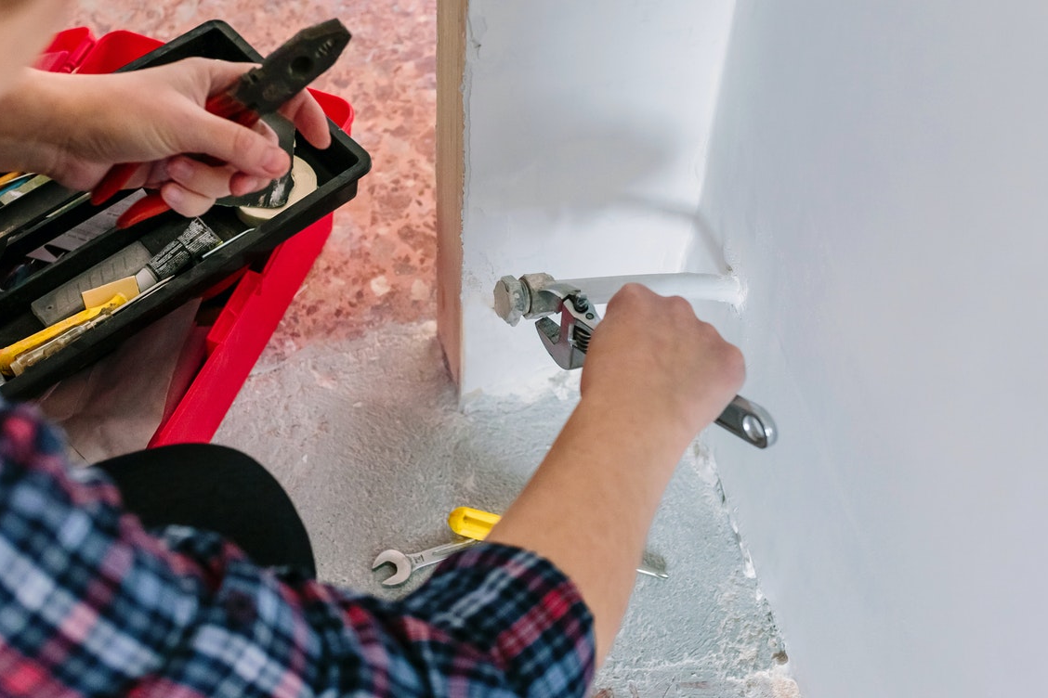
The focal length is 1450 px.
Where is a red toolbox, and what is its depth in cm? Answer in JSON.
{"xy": [243, 286], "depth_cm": 116.9}
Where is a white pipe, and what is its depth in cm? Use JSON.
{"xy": [665, 286], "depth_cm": 115.7}
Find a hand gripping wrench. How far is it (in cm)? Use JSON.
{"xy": [578, 334], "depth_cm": 101.3}
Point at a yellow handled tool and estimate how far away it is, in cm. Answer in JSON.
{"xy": [487, 520], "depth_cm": 137.8}
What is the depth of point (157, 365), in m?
1.145
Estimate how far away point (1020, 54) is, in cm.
78.4
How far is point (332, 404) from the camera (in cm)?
148.2
